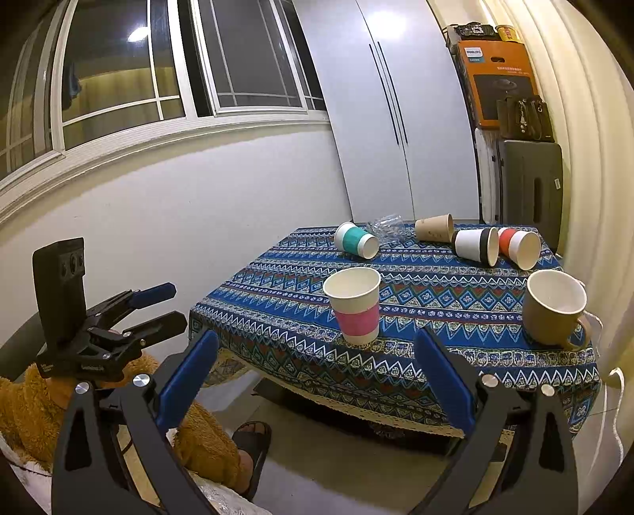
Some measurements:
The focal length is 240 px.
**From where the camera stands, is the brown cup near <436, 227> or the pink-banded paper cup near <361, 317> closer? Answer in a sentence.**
Comparing the brown cup near <436, 227> and the pink-banded paper cup near <361, 317>, the smaller distance from the camera belongs to the pink-banded paper cup.

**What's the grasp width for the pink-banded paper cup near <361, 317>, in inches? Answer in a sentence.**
Width-wise, the pink-banded paper cup near <361, 317> comes in at 2.4 inches.

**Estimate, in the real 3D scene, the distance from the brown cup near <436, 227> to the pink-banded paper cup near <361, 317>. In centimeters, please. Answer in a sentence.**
In the real scene, the brown cup near <436, 227> and the pink-banded paper cup near <361, 317> are separated by 33.1 centimeters, point to point.

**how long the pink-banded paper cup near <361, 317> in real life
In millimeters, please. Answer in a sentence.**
The actual length of the pink-banded paper cup near <361, 317> is close to 109 millimeters.

